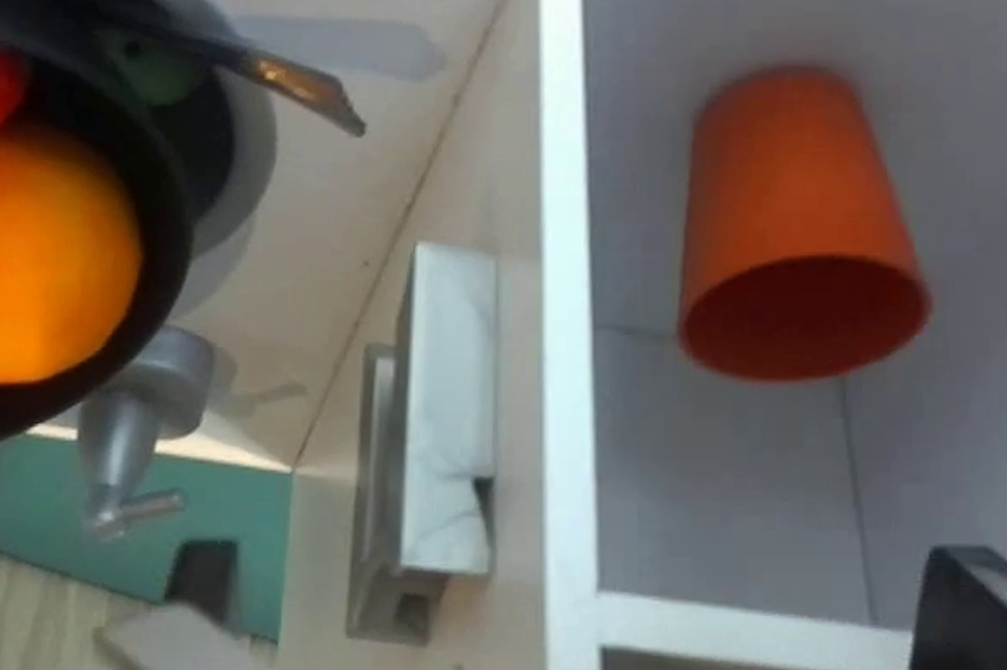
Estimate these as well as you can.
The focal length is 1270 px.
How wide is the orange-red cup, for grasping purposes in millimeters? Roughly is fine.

66 mm

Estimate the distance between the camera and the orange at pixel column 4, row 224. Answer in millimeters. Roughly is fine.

327 mm

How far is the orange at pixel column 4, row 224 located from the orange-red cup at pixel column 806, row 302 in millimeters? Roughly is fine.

267 mm

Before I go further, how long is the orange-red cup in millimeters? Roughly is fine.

104 mm

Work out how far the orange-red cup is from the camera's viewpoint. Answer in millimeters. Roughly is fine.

433 mm

